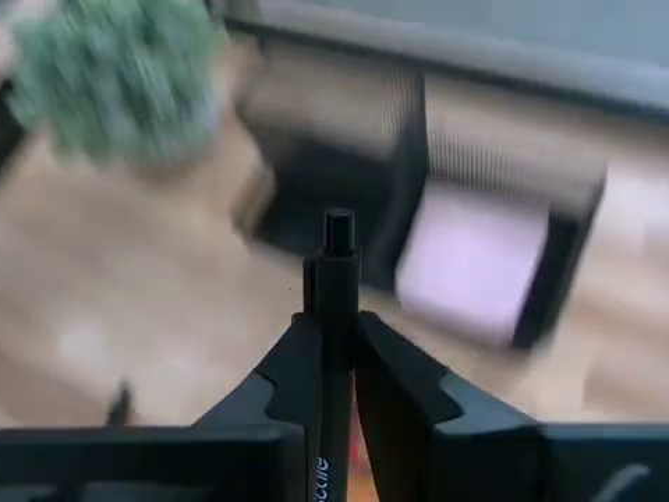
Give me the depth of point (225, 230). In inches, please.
14 in

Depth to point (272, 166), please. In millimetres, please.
319 mm

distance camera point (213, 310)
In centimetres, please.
32 cm

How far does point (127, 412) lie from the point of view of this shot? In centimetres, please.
30 cm

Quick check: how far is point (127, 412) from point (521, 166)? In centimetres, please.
30 cm

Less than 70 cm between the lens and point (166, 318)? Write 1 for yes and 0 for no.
1

